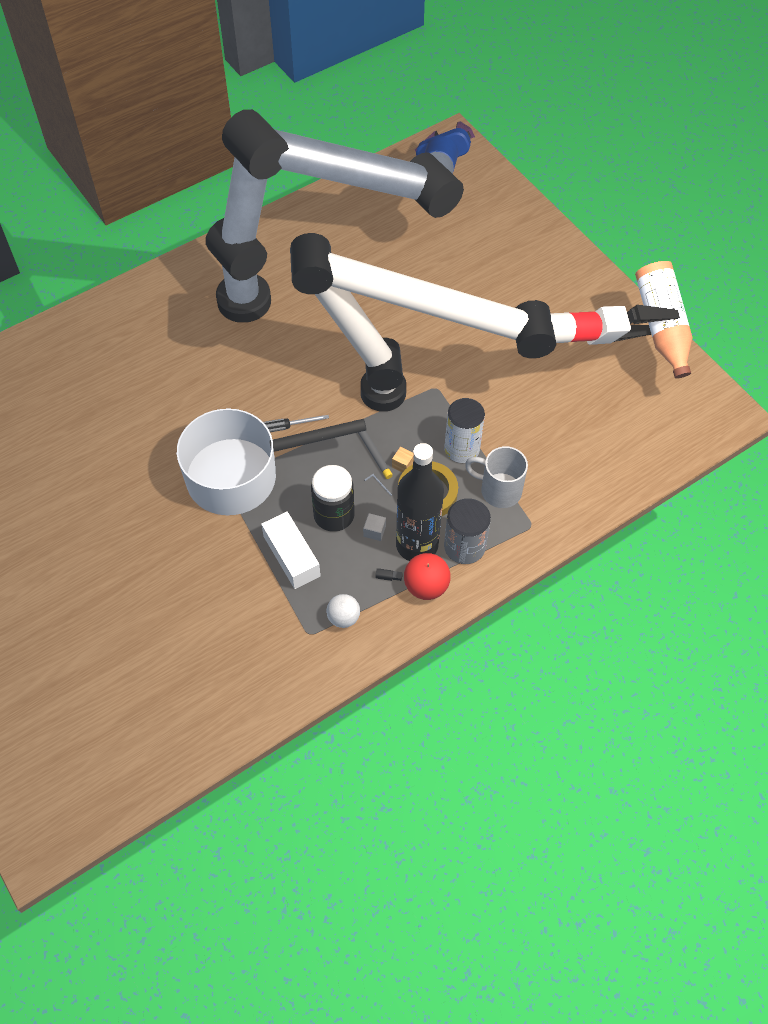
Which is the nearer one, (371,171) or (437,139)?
(371,171)

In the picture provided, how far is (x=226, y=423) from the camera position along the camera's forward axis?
2084mm

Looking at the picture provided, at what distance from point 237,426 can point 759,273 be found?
6.953 feet

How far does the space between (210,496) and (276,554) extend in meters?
0.15

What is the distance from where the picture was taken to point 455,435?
80.06 inches

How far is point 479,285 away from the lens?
91.55 inches

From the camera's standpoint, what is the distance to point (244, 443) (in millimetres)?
2122

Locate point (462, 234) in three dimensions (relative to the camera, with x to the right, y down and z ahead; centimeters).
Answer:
(16.5, -58.4, 239.5)

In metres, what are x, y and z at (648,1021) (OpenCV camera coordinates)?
(0.574, 1.105, 2.469)

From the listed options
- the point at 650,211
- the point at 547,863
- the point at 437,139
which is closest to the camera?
the point at 437,139

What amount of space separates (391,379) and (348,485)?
25.5 cm

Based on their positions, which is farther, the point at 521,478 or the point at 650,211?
the point at 650,211

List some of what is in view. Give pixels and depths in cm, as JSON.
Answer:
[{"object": "marker", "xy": [375, 454], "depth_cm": 210.0}, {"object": "mug", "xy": [501, 469], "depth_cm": 208.0}]

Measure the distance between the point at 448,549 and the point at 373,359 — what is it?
36.9 cm

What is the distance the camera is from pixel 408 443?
212.9cm

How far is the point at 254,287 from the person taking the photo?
223.5 cm

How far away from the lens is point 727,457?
2125 mm

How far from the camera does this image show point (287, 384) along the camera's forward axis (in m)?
2.20
